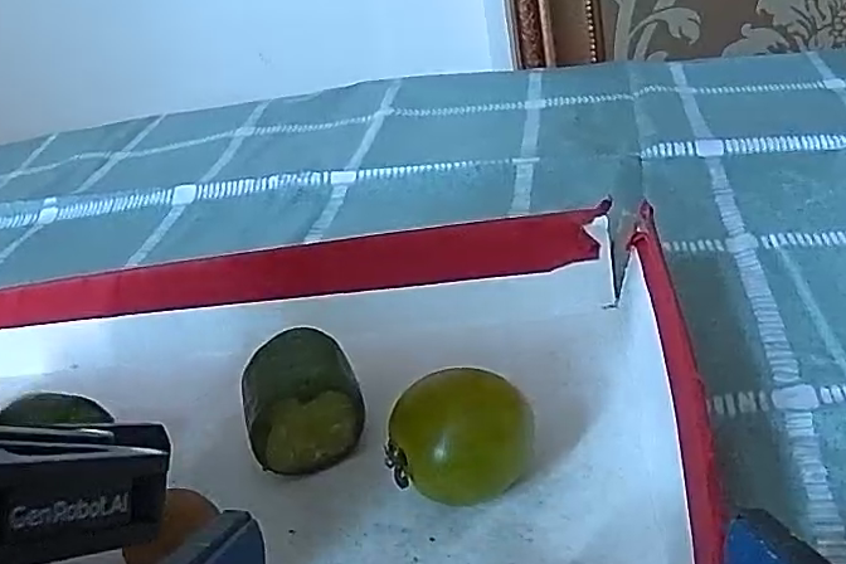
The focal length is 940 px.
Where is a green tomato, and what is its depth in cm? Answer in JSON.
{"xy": [458, 432], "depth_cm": 22.6}
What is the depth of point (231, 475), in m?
0.26
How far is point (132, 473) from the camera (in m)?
0.17
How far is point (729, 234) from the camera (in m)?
0.36
